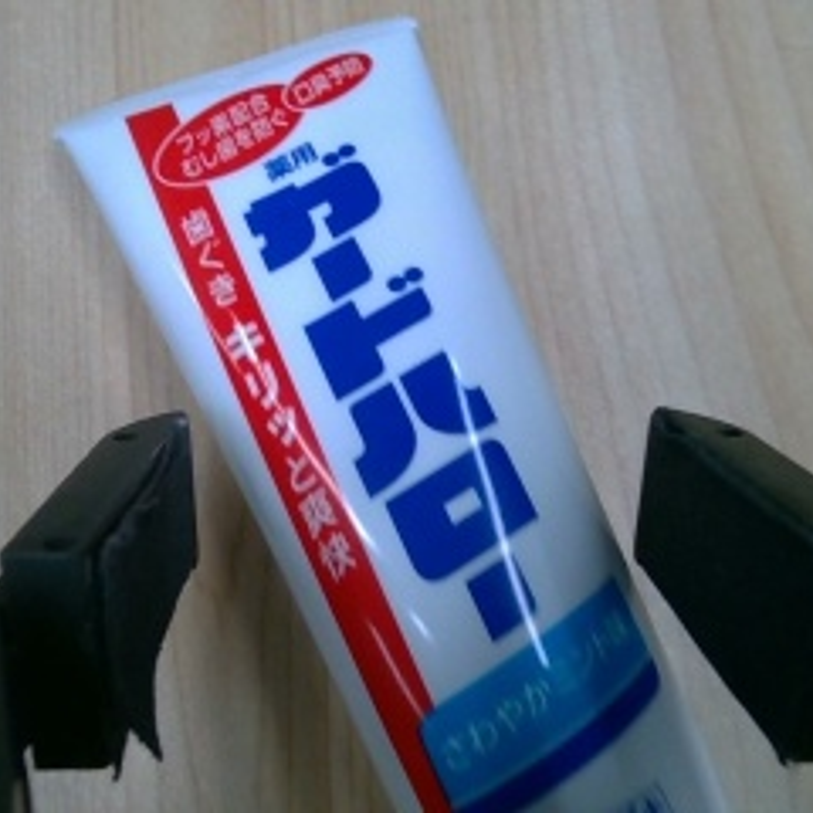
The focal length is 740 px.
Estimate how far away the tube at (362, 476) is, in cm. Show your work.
Physical size ≈ 4.3 cm
Opposite edges: (257, 518), (553, 401)
Size in pixels = sqrt((553 - 257)^2 + (518 - 401)^2) = 318 px
Distance = focal length * physical size / size in pixels = 740 * 4.3 / 318 = 10.0 cm
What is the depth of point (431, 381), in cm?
9.8
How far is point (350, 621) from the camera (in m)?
0.09
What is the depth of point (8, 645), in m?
0.06
